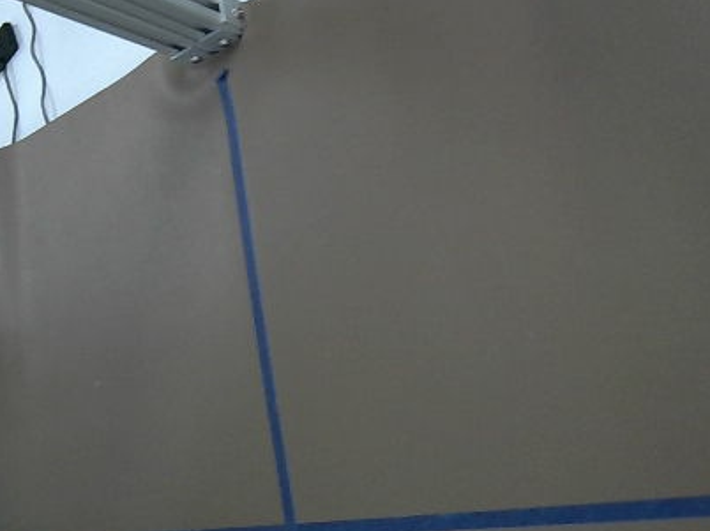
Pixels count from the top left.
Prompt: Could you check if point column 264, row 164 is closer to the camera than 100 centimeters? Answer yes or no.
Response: Yes

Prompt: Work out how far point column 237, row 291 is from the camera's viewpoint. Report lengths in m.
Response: About 0.616 meters

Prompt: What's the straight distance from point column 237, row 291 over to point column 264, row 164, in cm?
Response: About 9.9 centimeters

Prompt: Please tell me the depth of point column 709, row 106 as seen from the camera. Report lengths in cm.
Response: About 43.3 centimeters

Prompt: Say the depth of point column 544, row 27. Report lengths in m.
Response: About 0.489 meters

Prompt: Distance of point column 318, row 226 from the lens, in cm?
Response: About 57.5 centimeters

